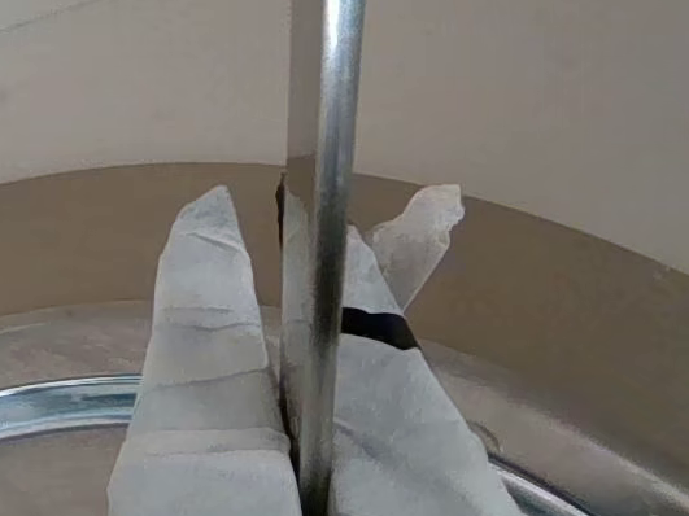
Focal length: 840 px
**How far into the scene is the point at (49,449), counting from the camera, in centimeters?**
13.0 centimeters

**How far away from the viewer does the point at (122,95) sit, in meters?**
0.161 meters

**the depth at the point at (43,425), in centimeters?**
13.1 centimeters

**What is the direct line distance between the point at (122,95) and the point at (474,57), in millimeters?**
68 millimeters

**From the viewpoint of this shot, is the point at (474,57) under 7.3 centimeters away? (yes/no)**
No

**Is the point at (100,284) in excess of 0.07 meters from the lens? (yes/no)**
Yes

